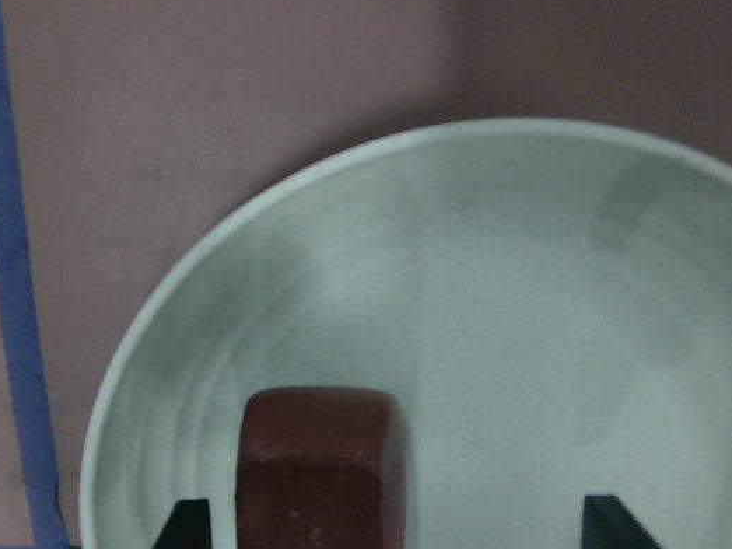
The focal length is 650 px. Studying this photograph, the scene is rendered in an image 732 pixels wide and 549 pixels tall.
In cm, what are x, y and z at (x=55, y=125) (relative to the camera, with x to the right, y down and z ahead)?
(-7.6, -3.7, 15.7)

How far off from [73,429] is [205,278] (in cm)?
7.0

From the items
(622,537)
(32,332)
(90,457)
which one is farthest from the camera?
(32,332)

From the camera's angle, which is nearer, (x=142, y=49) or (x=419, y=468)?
(x=142, y=49)

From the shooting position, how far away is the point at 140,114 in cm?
15.6

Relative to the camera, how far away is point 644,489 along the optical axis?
0.177 m

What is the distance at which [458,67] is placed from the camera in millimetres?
154

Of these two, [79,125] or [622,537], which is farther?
[79,125]

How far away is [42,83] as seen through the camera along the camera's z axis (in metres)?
0.154

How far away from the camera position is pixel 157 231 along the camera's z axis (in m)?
0.163

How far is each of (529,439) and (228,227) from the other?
0.322 feet

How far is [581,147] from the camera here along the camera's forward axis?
0.444ft

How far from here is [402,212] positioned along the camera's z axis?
154mm

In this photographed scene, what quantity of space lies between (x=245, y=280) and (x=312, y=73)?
5.2 centimetres

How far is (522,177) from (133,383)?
10.1 cm

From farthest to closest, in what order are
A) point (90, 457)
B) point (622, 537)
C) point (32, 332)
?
1. point (32, 332)
2. point (90, 457)
3. point (622, 537)

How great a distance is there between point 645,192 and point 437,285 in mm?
52

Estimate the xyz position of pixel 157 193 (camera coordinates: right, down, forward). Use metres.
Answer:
(-0.052, -0.020, 0.161)

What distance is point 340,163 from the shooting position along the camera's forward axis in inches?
5.22

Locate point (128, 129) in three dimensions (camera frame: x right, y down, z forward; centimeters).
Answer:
(-5.8, -3.5, 15.7)

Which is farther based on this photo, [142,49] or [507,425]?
[507,425]

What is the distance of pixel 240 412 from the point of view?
0.562ft

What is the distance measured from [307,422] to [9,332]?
0.092 m
